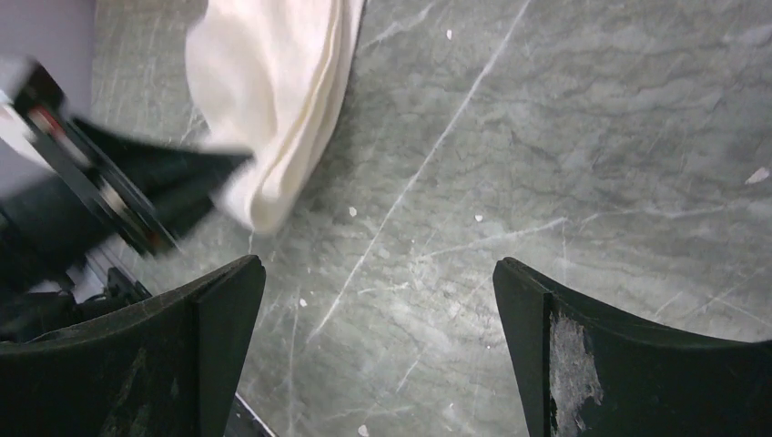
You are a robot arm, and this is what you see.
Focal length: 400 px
Projected onto the approach axis, the distance from the fingertips to the cloth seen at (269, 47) comes to 198 mm.
Laterally, the cloth lies away from the gripper tips by 86 mm left.
